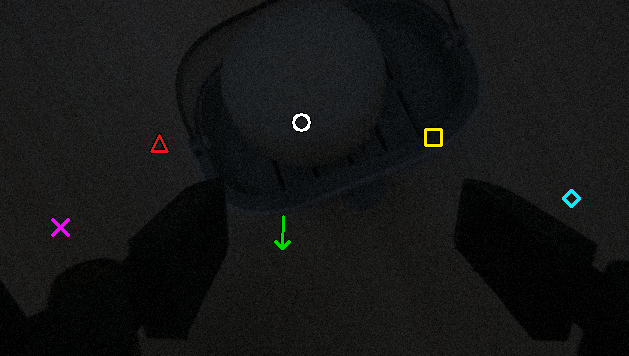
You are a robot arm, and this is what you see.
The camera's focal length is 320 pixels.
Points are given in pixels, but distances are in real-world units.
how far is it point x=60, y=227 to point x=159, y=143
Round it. about 0.09m
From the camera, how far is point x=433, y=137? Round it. about 0.15m
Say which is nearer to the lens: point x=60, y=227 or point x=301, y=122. point x=301, y=122
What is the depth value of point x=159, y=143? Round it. about 0.20m
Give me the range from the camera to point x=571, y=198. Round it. about 0.20m
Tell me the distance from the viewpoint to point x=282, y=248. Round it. about 0.21m
